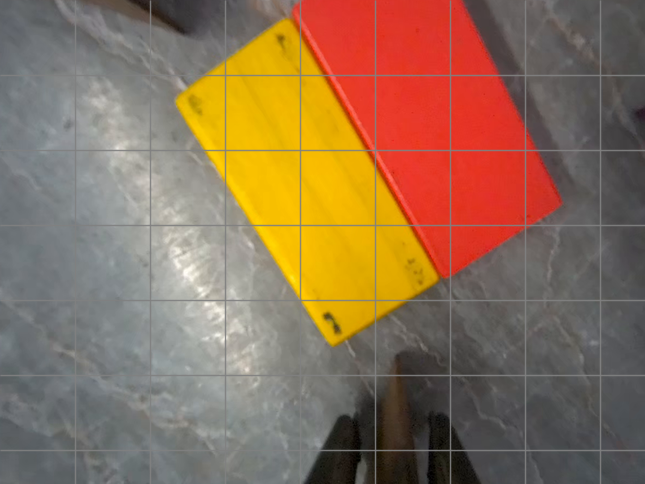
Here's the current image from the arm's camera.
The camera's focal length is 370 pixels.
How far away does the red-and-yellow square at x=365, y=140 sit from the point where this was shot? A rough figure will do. 74 mm
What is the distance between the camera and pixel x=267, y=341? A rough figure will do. 100 mm
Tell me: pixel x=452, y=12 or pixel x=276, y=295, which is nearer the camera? Pixel x=452, y=12
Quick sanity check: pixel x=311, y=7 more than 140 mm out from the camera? No
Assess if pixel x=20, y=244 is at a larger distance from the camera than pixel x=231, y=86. Yes
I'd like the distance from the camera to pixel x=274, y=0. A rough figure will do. 86 mm
